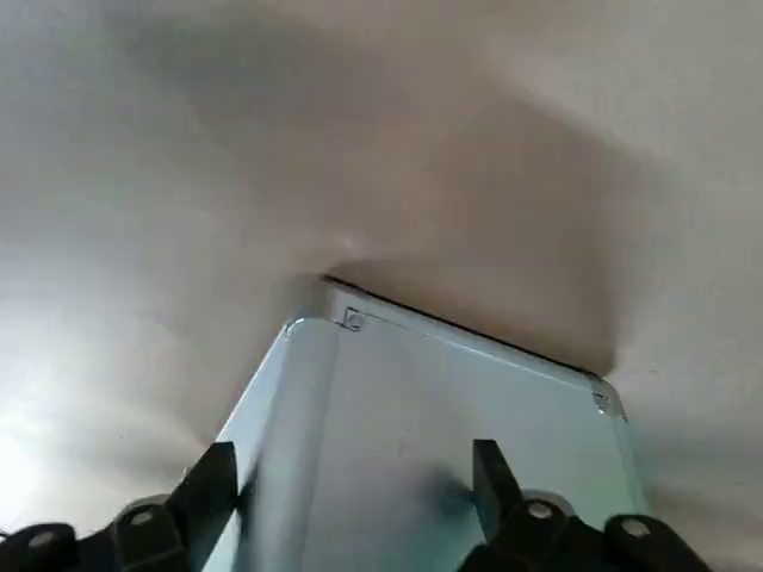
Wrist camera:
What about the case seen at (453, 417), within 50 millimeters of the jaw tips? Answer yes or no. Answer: yes
